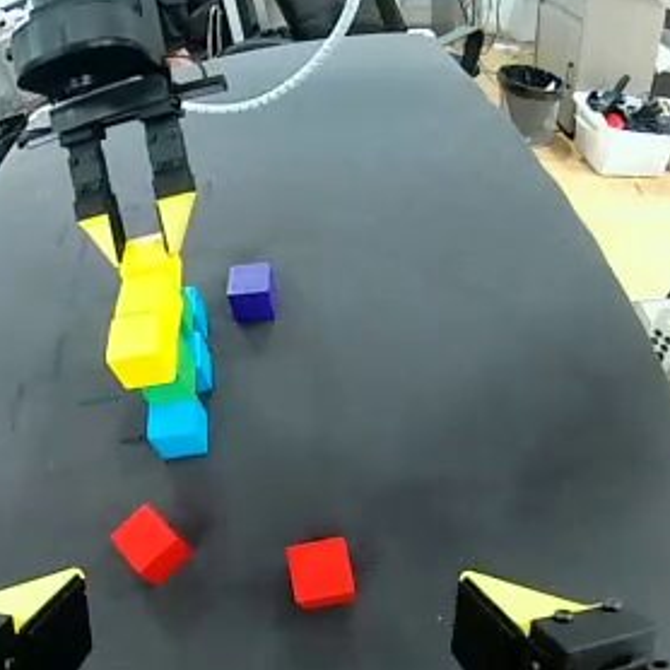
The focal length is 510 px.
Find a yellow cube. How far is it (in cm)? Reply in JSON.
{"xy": [140, 341], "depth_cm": 26.5}
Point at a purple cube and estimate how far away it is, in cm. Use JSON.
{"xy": [254, 297], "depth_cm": 35.3}
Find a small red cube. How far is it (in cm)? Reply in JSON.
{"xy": [319, 565], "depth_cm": 24.5}
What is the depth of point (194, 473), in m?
0.318
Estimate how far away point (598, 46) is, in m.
1.247
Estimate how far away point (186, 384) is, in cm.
30.2
